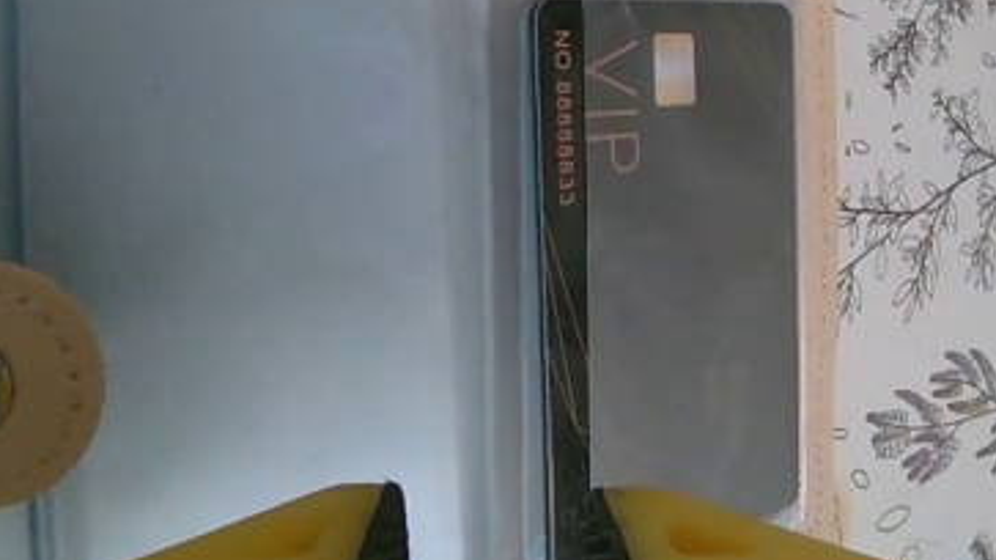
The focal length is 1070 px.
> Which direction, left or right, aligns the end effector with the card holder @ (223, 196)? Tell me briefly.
That's left.
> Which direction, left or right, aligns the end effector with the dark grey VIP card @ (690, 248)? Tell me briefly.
That's right.
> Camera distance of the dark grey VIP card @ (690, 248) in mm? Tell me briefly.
Depth: 167 mm.
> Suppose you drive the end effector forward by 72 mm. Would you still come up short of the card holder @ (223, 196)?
No
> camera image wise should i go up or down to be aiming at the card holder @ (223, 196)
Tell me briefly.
Up, toward the card holder @ (223, 196).
